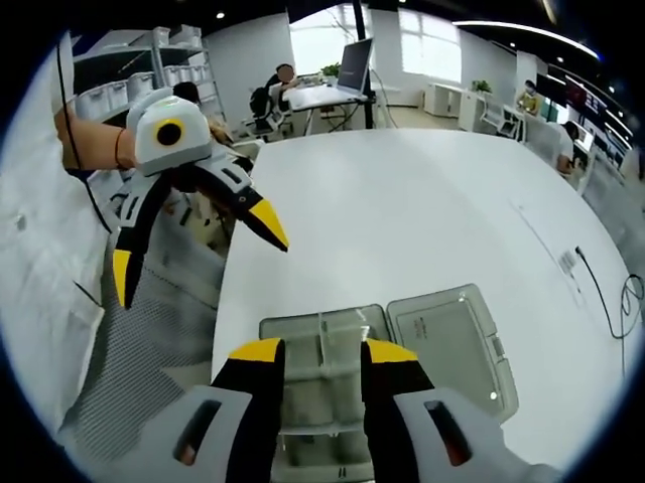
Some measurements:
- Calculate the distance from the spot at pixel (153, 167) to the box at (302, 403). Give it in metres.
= 0.253
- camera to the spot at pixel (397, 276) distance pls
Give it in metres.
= 0.258
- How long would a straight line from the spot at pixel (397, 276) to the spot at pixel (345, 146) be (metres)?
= 0.438
